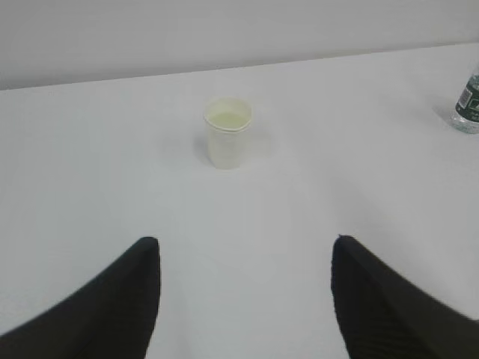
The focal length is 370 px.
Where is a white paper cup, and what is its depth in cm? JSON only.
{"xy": [228, 114], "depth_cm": 51.2}
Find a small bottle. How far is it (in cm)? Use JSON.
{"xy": [465, 119], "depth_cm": 59.5}
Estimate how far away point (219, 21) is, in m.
0.689
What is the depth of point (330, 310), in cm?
39.1
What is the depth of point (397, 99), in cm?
67.5
